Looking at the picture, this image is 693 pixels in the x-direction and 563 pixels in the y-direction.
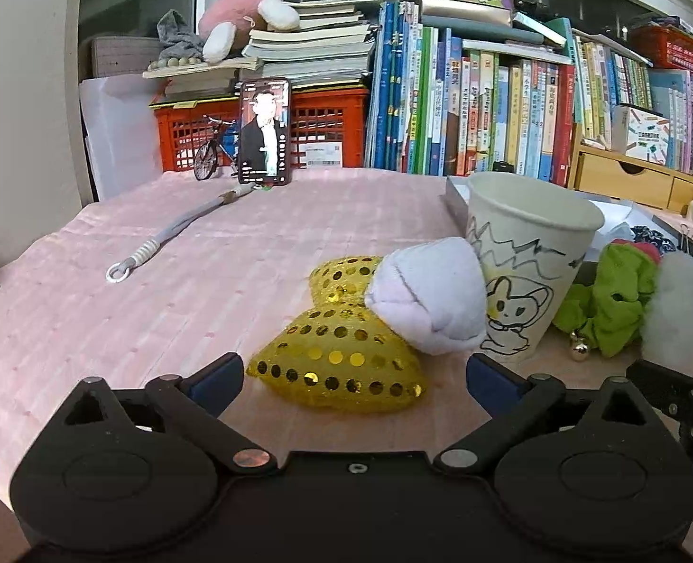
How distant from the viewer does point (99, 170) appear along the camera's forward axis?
0.42 m

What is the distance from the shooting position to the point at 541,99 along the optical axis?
1.598 ft

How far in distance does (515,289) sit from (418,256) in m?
0.05

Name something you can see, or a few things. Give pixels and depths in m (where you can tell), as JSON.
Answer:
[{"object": "pale lilac stuffed toy", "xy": [429, 296], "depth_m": 0.149}, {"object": "small gold bell", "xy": [580, 351], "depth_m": 0.169}, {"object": "pink tabletop", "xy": [123, 313], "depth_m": 0.214}, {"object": "fluffy white plush", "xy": [673, 313]}, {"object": "drawn-on paper cup", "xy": [526, 265], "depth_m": 0.144}, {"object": "red crate", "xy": [331, 128], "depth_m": 0.511}]

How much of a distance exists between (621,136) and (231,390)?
28.39 inches

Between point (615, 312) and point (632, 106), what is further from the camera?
point (632, 106)

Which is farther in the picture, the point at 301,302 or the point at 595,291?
the point at 301,302

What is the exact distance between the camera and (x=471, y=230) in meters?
0.17

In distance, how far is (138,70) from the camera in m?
0.46

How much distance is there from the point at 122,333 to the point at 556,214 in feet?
0.90

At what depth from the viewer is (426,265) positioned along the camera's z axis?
0.513ft

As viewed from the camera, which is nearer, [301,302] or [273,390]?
[273,390]

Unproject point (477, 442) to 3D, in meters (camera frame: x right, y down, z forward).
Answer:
(0.026, 0.033, 0.063)

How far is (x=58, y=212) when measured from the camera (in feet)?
1.14

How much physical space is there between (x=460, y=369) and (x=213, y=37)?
0.55m

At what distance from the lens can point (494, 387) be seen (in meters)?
0.11

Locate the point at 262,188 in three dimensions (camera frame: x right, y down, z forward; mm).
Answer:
(-117, -129, 469)

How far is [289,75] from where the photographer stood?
1.524 ft
